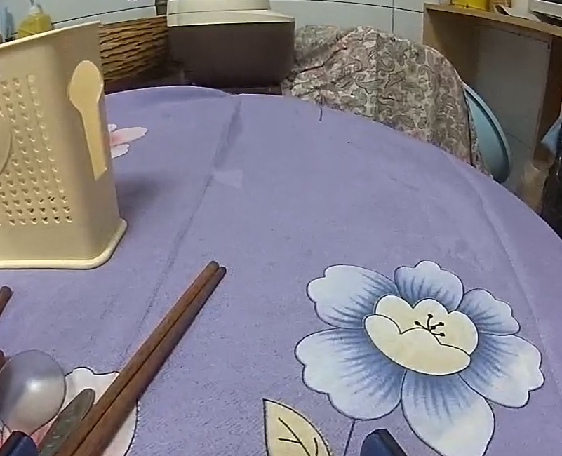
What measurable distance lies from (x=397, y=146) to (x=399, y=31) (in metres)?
0.904

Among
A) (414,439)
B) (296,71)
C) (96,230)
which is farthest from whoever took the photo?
(296,71)

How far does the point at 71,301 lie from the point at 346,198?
22.3cm

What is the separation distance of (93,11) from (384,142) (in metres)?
0.986

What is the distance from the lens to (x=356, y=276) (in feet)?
0.856

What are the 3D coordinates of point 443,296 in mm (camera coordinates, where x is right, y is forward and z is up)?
(99, 247, -37)

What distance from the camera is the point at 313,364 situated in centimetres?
19.9

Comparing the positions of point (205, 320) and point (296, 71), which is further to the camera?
point (296, 71)

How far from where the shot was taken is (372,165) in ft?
1.347

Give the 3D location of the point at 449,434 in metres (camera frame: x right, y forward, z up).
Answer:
(0.078, 0.165, -0.085)

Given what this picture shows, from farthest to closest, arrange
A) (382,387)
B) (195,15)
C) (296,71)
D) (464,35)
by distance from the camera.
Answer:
(464,35), (296,71), (195,15), (382,387)

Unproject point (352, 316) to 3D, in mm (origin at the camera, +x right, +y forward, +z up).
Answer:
(40, 230, -46)

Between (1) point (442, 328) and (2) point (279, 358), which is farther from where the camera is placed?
(1) point (442, 328)

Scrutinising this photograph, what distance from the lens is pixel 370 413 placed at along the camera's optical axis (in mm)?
175

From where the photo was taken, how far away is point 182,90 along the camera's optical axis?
630mm

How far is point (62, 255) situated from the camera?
25.9 centimetres

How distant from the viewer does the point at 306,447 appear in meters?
0.159

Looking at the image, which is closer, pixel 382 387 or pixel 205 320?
pixel 382 387

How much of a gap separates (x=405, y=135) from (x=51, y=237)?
0.403 metres

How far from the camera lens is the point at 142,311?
0.743 ft

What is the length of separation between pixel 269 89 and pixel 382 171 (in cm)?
44.2

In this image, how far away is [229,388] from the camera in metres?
0.184

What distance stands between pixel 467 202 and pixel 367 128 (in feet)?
0.613
